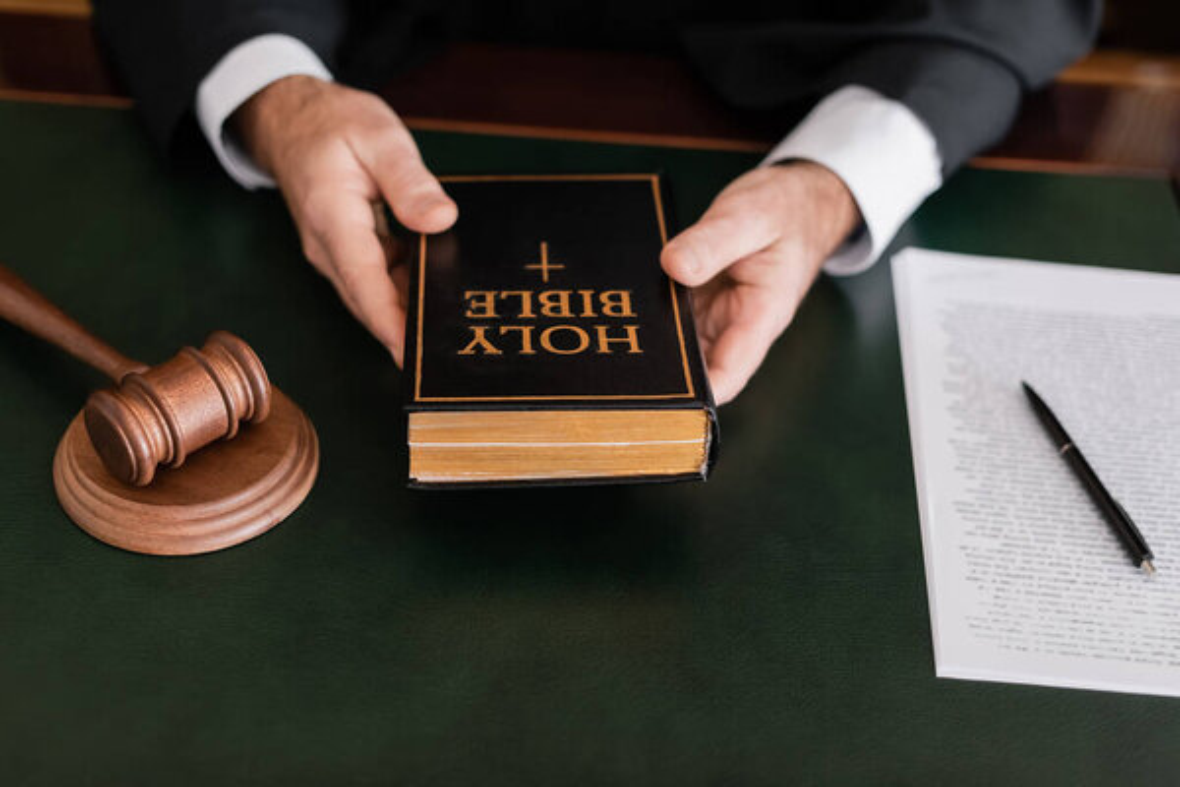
* **camera-to-white shirt cuff at (868, 164) distance (metres):** 0.920
* **estimated depth of the black pen (metres):** 0.783
* **the black bible cover camera distance (metres):** 0.759
* **closest between the wooden sound block and the spot at pixel (415, 95):** wooden sound block
